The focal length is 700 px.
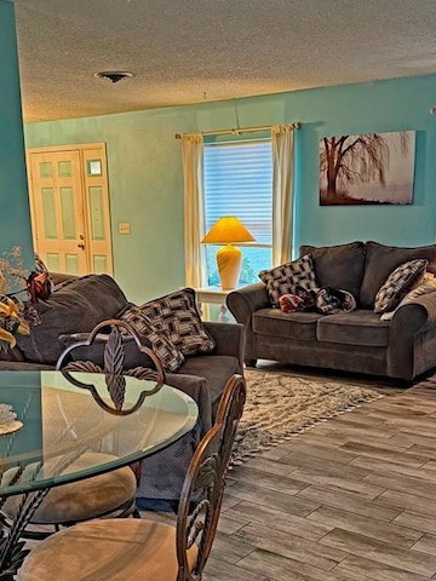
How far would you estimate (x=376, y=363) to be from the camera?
17.3 feet

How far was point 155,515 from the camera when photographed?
10.4 feet

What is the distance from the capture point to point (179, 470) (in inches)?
124

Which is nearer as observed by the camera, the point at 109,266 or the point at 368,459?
the point at 368,459

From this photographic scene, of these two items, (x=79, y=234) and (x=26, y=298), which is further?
(x=79, y=234)

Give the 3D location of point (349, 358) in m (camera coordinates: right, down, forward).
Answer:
(1.03, 0.54, 5.39)

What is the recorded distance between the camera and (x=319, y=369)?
579 cm

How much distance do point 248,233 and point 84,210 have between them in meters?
2.71

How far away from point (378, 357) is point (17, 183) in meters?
2.91

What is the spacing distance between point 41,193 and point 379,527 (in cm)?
730

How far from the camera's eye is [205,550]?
59.4 inches

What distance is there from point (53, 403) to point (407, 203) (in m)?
4.77

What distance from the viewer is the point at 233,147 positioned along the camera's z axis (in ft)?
24.5

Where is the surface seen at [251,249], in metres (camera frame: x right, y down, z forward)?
(0.36, -0.42, 7.42)

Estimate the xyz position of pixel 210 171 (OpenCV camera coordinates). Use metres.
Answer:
(-0.08, -1.28, 7.68)

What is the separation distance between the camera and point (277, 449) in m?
3.92

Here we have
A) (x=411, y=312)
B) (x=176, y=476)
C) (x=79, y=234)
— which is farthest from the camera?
(x=79, y=234)

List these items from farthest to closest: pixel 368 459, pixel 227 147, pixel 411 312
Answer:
pixel 227 147 → pixel 411 312 → pixel 368 459

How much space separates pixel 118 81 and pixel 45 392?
437cm

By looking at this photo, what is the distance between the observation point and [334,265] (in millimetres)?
6164

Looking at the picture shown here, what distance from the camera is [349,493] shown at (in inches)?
130

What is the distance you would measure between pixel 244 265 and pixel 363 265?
1733mm

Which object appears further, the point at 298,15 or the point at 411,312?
the point at 411,312
